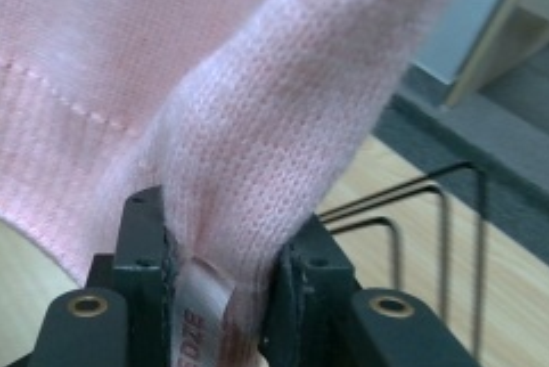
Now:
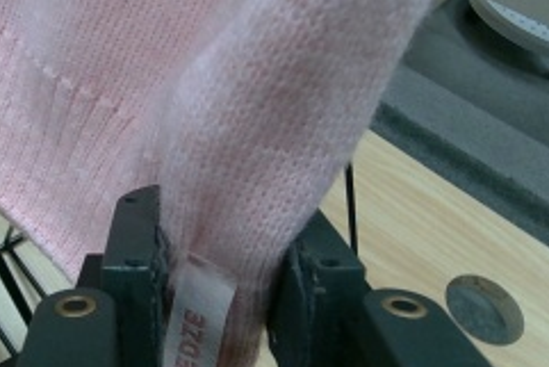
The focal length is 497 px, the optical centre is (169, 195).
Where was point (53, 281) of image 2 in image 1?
hidden
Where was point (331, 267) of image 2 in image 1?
on the gripper
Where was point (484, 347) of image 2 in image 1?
out of view
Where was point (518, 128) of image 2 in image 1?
out of view
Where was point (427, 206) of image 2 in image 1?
[539, 303]
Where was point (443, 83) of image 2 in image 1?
[546, 129]
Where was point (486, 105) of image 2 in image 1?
out of view
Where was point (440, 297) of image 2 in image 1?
out of view
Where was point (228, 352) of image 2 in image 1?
on the gripper
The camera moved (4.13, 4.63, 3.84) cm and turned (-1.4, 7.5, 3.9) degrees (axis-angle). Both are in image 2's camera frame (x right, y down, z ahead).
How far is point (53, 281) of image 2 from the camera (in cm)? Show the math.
Match in image 1: hidden, so can't triangulate
Depth by eye ≈ 30.5 cm
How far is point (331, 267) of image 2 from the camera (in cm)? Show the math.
Match in image 1: it moves with the camera, so can't triangulate
Depth by eye ≈ 7.5 cm
